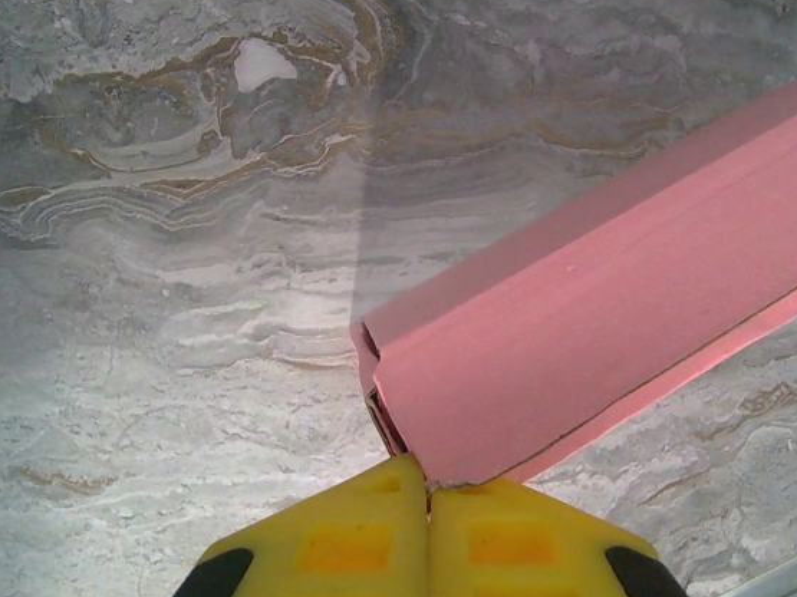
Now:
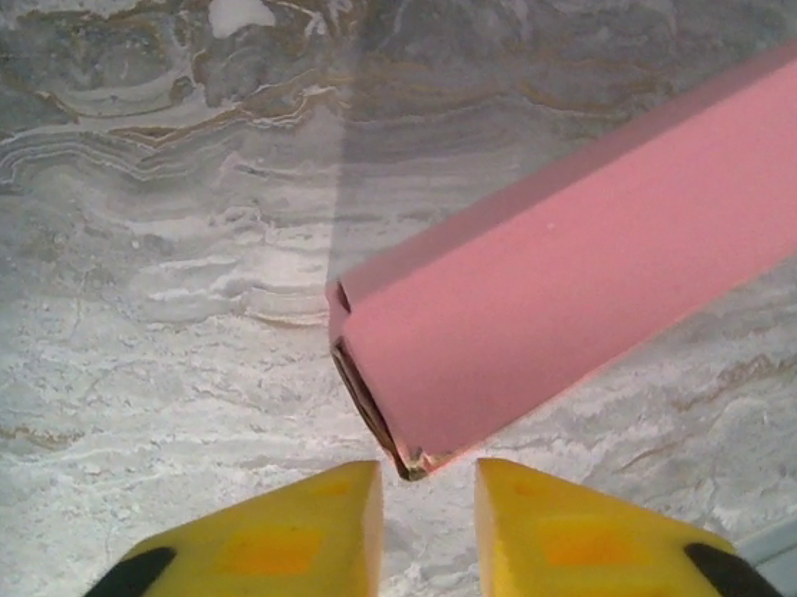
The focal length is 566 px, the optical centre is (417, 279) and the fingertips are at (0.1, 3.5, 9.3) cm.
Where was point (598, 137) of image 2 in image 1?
[613, 173]
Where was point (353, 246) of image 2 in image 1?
[376, 287]
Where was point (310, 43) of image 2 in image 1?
[331, 94]
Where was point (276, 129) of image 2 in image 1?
[300, 177]
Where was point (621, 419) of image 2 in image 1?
[644, 451]
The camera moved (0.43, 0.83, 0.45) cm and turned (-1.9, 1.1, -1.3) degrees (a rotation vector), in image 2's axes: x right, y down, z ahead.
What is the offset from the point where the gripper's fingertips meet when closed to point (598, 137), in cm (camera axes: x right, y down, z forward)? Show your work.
In image 1: (613, 173)
Lens distortion: small
Corrected for the turn = (613, 173) rotated by (1.9, -1.1, 1.3) degrees = (605, 159)
Parallax in y = 159 - 137 = 22 px
Pixels from centre = 159 - 279 = -120 px
Depth = (focal length × move down - pixels from centre × move ahead) / parallax = (566 × 0.83 - (-120) × 0.45) / 22 = (469.78 - (-54)) / 22 = 523.78 / 22 = 23.8 cm
Right of the camera = (x - centre x) × depth / focal length = (598 - 417) × 23.8 / 566 = 7.6 cm
Down from the camera = (y - centre y) × depth / focal length = (137 - 279) × 23.8 / 566 = -6.0 cm
Offset = (right, down, depth) - fingertips = (7.6, -6.0, 23.8) - (0.1, 3.5, 9.3) = (7.5, -9.5, 14.5) cm
If I closed now, would that point be between the fingertips? no
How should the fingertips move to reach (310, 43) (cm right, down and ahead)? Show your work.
In image 1: (331, 94)
Lens distortion: small
Corrected for the turn = (331, 94) rotated by (1.9, -1.1, 1.3) degrees = (323, 70)
Parallax in y = 70 - 43 = 27 px
Pixels from centre = 70 - 279 = -209 px
Depth = (focal length × move down - pixels from centre × move ahead) / parallax = (566 × 0.83 - (-209) × 0.45) / 27 = (469.78 - (-94.05)) / 27 = 563.83 / 27 = 20.9 cm
Right of the camera = (x - centre x) × depth / focal length = (310 - 417) × 20.9 / 566 = -4.0 cm
Down from the camera = (y - centre y) × depth / focal length = (43 - 279) × 20.9 / 566 = -8.7 cm
Offset = (right, down, depth) - fingertips = (-4.0, -8.7, 20.9) - (0.1, 3.5, 9.3) = (-4.1, -12.2, 11.6) cm
If I closed now, would that point be between the fingertips? no
